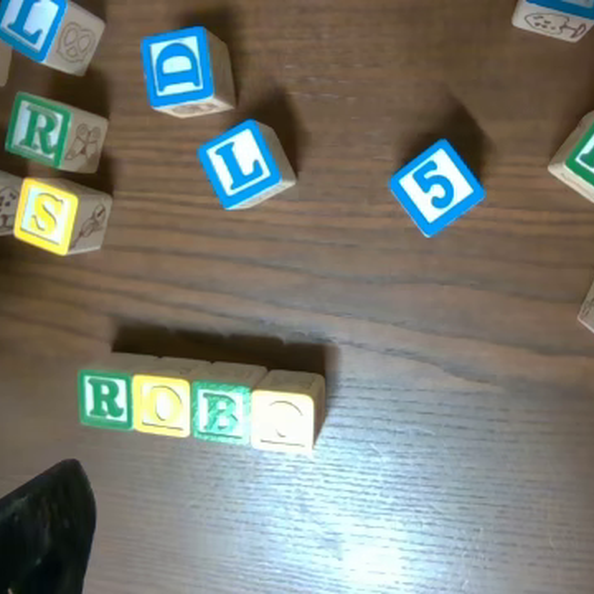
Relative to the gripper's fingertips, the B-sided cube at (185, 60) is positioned 65 mm left, 67 mm up and 180 mm forward.
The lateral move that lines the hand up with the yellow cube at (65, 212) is 128 mm left.
